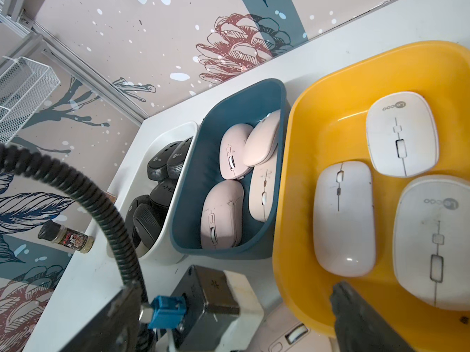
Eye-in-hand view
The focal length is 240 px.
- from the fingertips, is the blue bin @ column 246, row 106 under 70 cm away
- yes
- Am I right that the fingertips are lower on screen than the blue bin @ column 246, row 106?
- yes
